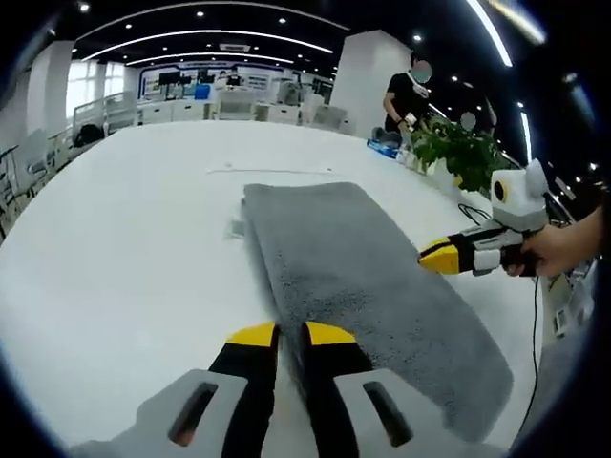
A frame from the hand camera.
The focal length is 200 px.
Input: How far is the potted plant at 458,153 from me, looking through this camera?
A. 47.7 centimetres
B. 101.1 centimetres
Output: A
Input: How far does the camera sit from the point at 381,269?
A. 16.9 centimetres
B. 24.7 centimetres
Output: A
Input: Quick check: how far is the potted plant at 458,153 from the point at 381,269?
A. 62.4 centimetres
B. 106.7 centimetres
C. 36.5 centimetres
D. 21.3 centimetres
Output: A
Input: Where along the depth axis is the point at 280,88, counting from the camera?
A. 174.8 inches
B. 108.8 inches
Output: B
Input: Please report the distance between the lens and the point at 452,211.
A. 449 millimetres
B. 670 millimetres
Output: A
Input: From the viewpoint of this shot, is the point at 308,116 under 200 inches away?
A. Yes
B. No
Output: A
